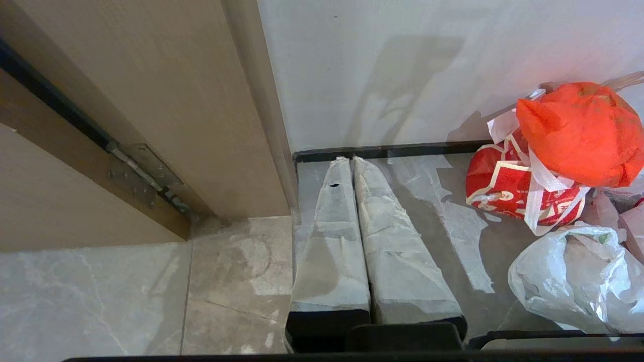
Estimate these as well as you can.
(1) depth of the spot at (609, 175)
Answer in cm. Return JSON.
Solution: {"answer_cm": 57.2}
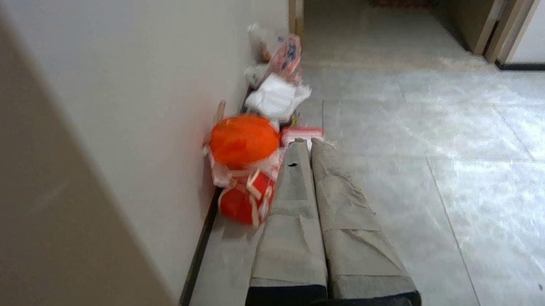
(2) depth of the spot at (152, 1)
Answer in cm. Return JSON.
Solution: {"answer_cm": 62.2}
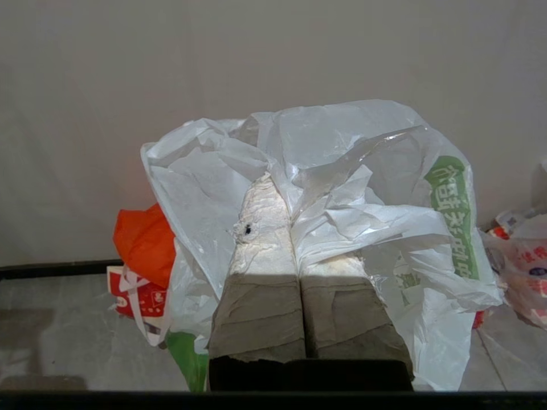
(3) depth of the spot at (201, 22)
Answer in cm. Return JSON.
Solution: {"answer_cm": 56.4}
